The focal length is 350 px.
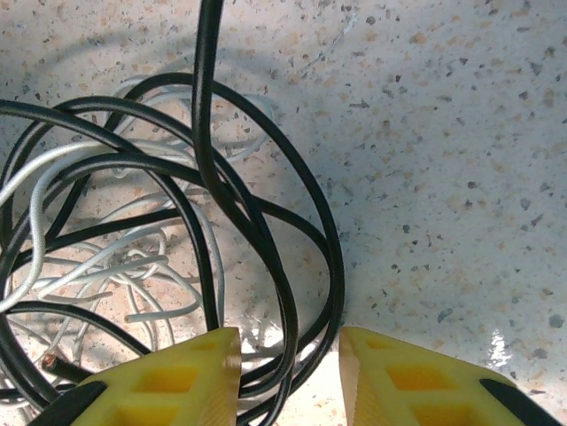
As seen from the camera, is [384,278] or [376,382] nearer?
[376,382]

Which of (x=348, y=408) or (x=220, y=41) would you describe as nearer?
(x=348, y=408)

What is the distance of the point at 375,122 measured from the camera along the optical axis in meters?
0.098

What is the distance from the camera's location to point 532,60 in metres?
0.088

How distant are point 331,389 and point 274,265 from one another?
53 millimetres

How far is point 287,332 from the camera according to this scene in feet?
0.308

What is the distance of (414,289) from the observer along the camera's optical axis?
10.2cm

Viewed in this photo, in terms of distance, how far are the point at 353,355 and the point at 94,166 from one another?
0.258 ft

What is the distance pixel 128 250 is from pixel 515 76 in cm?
12.9

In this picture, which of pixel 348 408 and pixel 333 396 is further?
pixel 333 396

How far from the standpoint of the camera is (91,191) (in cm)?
12.2

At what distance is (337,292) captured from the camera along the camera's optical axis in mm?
101

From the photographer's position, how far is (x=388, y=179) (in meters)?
0.100

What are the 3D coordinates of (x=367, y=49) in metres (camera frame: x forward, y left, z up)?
(0.096, -0.023, 0.047)

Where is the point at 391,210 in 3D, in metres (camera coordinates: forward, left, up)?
(0.101, -0.031, 0.002)

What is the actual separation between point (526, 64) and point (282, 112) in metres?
0.065

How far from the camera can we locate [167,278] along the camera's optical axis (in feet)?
0.393
